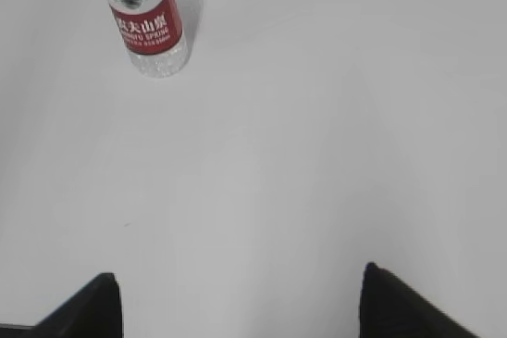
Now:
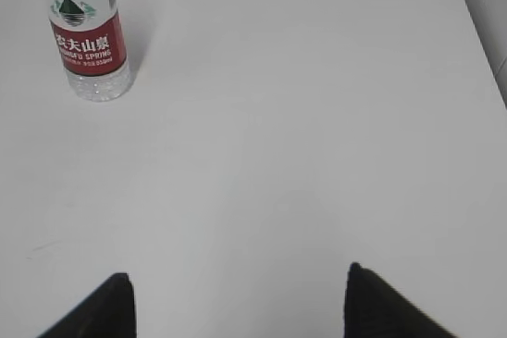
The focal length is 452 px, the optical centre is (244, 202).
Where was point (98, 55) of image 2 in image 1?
[157, 33]
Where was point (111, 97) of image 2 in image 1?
[171, 72]
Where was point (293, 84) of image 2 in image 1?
[348, 43]
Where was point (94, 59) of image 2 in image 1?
[154, 38]
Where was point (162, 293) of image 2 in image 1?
[231, 259]
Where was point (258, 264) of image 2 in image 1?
[319, 230]
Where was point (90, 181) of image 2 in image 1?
[159, 158]
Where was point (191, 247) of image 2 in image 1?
[255, 216]
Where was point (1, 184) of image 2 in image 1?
[82, 164]
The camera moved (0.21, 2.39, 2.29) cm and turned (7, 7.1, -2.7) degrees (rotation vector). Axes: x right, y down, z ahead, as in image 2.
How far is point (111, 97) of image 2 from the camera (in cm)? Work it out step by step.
In image 1: (171, 72)
Lens distortion: small
Without the rotation = (171, 72) rotated by (-7, -7.1, 2.7) degrees = (120, 123)
Shift in y = 123 - 97 = 26 px
Pixels from centre = 123 - 202 = -79 px
Depth = (focal length · move down - pixels from centre · move ahead) / shift = (452 · 2.39 - (-79) · 2.29) / 26 = (1080.28 - (-180.91)) / 26 = 1261.19 / 26 = 48.5 cm
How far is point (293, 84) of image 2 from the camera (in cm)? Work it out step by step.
In image 1: (348, 43)
Lens distortion: small
Without the rotation = (348, 43) rotated by (-7, -7.1, 2.7) degrees = (294, 109)
Shift in y = 109 - 84 = 25 px
Pixels from centre = 109 - 202 = -93 px
Depth = (focal length · move down - pixels from centre · move ahead) / shift = (452 · 2.39 - (-93) · 2.29) / 25 = (1080.28 - (-212.97)) / 25 = 1293.25 / 25 = 51.7 cm
